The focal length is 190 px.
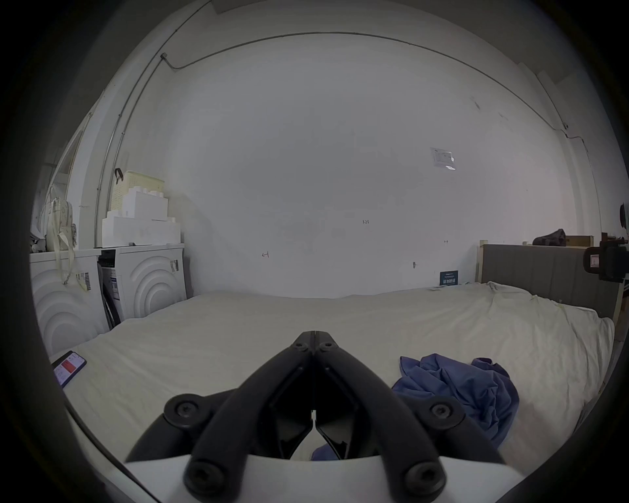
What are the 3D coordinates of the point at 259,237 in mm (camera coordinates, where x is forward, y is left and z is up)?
(1163, 357, 96)

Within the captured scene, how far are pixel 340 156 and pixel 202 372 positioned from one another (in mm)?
1285

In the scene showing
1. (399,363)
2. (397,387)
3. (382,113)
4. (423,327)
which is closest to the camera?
(397,387)

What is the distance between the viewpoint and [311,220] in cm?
114.1

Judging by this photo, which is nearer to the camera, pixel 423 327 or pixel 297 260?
pixel 423 327

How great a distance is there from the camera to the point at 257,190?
114.5 centimetres

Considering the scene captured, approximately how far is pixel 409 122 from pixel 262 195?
1229 mm

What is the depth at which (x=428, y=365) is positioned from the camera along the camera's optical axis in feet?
1.153

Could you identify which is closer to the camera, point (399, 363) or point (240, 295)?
point (399, 363)

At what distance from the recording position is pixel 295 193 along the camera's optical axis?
3.725ft

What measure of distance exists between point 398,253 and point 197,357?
1.175m

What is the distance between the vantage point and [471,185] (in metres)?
1.070

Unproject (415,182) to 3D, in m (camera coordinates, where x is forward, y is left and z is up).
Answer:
(1.098, -0.686, 0.479)

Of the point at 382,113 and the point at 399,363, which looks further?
the point at 382,113

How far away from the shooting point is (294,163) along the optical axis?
3.684 feet

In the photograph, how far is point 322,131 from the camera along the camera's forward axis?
3.609ft

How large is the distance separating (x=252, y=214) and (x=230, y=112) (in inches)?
36.38

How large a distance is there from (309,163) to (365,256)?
70.0cm

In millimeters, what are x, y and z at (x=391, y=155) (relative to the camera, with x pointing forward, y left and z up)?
(1093, -527, 663)

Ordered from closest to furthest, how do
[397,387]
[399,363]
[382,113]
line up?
1. [397,387]
2. [399,363]
3. [382,113]

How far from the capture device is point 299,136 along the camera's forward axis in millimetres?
1109

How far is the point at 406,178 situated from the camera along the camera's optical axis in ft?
3.605

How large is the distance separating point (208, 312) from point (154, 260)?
47.8 centimetres
